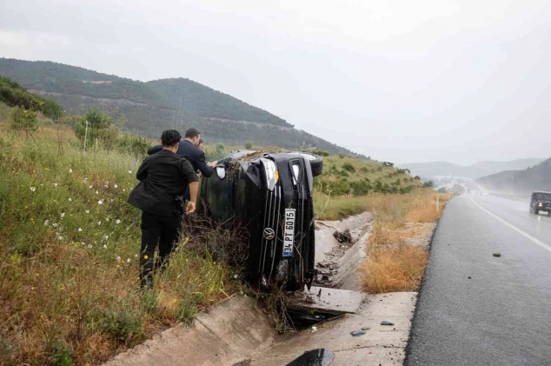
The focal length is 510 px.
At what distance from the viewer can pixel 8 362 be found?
3.20 metres

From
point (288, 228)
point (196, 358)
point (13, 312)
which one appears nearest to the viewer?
point (13, 312)

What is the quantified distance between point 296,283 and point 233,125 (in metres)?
54.1

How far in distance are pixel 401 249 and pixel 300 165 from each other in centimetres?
359

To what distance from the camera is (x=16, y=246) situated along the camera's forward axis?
16.4 feet

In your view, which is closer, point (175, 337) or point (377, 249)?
point (175, 337)

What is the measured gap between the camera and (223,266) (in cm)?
636

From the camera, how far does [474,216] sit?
871 inches

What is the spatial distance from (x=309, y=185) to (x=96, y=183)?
3.52 meters

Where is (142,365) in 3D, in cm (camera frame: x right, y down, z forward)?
(-104, 142, 402)

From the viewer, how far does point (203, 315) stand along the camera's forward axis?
526cm

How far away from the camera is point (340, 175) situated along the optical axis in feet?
151

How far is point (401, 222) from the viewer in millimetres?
15257

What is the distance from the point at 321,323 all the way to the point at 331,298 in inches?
34.7

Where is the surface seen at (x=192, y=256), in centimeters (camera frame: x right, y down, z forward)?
(-105, 94, 650)

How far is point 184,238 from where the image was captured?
6723 millimetres

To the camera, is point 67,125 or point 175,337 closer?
point 175,337

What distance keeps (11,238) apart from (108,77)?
7225cm

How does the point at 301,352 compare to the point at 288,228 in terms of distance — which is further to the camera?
the point at 288,228

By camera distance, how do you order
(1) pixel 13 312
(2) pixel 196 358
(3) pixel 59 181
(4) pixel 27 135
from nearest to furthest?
(1) pixel 13 312
(2) pixel 196 358
(3) pixel 59 181
(4) pixel 27 135

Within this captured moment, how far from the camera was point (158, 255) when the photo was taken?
5.71 meters

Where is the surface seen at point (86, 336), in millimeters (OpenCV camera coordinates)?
(-1414, 1151, 3862)

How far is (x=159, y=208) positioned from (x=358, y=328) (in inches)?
97.6
